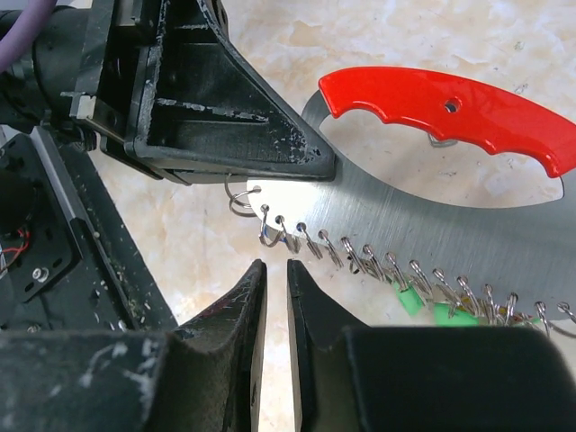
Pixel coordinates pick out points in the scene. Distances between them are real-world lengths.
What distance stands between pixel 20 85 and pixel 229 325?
0.530 feet

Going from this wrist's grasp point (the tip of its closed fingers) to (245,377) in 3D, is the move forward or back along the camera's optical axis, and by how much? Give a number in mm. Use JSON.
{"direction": "back", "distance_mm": 79}

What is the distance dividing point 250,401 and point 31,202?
1.220ft

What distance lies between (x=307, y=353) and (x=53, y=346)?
0.134 feet

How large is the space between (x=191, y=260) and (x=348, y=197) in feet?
0.60

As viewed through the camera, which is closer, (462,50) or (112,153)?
(112,153)

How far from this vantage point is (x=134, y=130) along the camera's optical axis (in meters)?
0.14

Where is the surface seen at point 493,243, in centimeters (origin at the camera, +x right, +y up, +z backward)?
(8.1, -1.0, -13.8)

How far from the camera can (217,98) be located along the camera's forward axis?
0.517 feet

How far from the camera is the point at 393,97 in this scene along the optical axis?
15.4 cm

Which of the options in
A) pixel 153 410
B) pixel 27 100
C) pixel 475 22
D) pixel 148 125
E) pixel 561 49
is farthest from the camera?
pixel 475 22

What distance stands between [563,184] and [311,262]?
0.16 m

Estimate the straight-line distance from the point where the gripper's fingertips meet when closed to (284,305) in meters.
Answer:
0.12

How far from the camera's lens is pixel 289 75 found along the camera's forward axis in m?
0.32

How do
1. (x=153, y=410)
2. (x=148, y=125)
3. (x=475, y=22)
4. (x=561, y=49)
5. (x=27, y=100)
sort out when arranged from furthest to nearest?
(x=475, y=22), (x=561, y=49), (x=27, y=100), (x=148, y=125), (x=153, y=410)

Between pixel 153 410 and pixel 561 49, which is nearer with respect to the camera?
pixel 153 410

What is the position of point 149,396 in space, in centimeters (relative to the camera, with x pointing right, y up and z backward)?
(-1.2, -1.5, -3.0)

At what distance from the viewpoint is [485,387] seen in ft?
0.10

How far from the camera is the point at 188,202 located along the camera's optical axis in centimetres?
31.2

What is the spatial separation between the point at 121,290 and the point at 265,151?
0.24 meters

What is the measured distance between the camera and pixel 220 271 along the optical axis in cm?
28.2

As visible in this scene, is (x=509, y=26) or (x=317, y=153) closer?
(x=317, y=153)

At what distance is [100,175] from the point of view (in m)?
0.36

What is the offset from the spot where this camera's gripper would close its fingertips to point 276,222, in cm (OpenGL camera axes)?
(-0.1, 1.8, -1.2)

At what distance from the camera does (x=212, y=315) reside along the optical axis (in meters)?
0.09

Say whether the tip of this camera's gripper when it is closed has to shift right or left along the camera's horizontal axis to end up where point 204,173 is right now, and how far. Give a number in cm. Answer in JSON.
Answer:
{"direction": "left", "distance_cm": 3.5}

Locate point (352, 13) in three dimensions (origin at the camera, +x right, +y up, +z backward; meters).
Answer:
(0.059, 0.187, -0.318)
